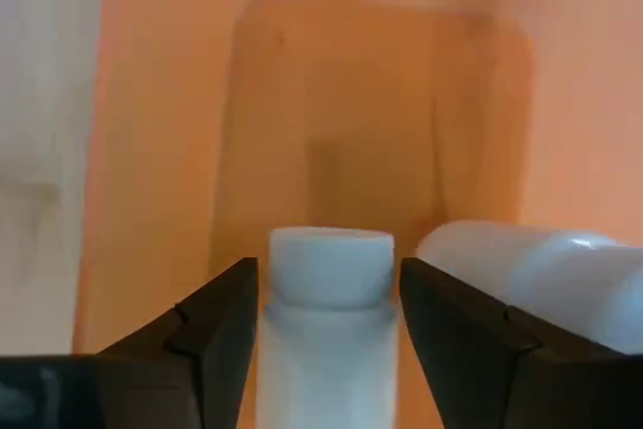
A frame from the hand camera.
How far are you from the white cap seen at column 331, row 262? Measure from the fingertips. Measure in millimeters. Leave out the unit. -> 11
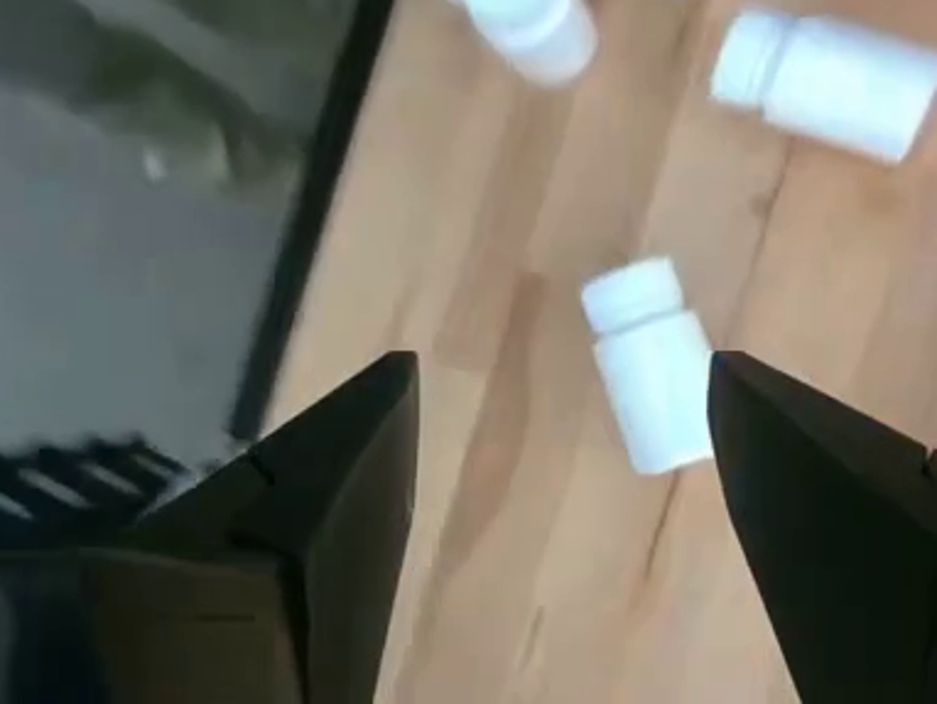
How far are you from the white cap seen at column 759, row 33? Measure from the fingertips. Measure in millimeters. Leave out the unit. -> 213
